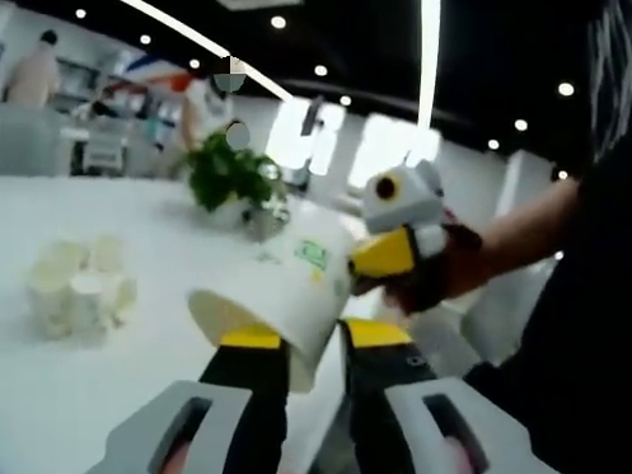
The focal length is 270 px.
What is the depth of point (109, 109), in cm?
368.5
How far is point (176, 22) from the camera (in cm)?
298.6
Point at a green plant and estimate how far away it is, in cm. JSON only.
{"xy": [225, 174], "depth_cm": 78.3}
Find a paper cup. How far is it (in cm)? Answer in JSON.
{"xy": [290, 285], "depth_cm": 10.6}
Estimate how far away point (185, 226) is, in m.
0.80
